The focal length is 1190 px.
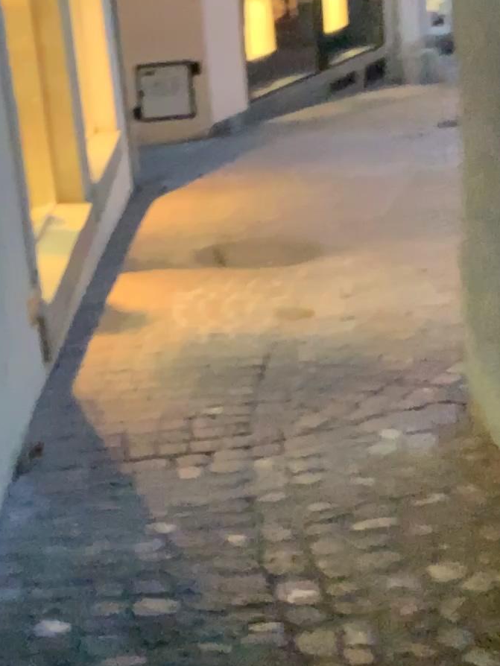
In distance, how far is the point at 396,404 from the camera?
12.4ft

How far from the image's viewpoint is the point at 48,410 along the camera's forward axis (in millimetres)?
4029

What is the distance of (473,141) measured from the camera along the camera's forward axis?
314cm

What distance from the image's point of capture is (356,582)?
273 centimetres

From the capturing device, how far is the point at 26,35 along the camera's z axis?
15.6 feet

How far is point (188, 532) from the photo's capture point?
10.0 feet

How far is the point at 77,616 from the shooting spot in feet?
8.69

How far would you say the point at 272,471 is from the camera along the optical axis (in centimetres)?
340

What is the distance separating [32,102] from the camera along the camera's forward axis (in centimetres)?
478
